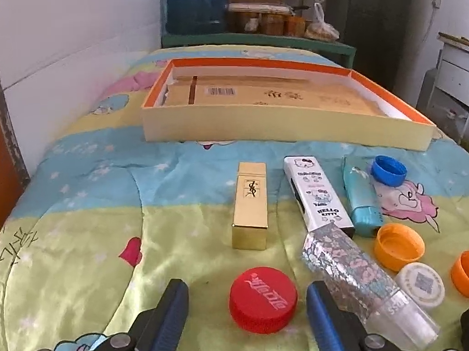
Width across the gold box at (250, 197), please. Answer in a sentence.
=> From the image, the width of the gold box at (250, 197) is estimated at 1.8 cm.
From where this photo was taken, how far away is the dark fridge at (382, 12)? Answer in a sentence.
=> Relative to the camera, the dark fridge at (382, 12) sits at a depth of 155.5 cm.
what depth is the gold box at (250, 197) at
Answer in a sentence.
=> The distance from the camera to the gold box at (250, 197) is 15.6 cm.
